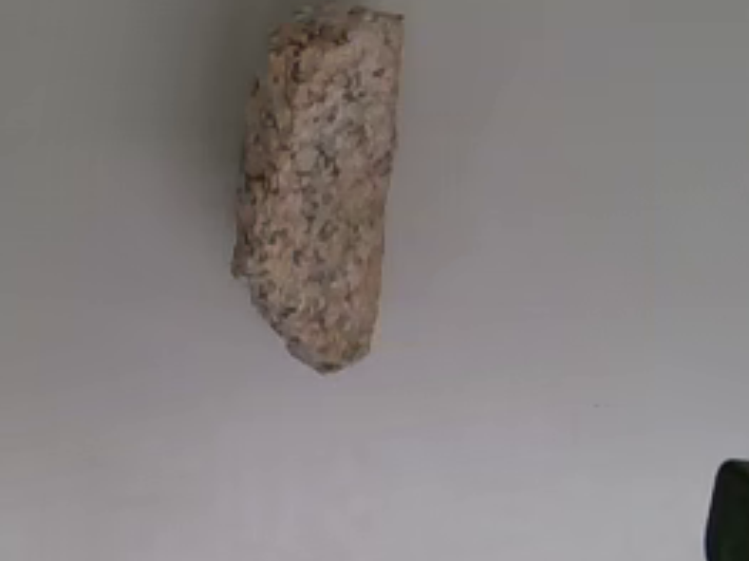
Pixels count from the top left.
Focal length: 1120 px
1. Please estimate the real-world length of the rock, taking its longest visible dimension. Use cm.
6.1 cm
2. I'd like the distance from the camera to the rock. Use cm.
17.6 cm
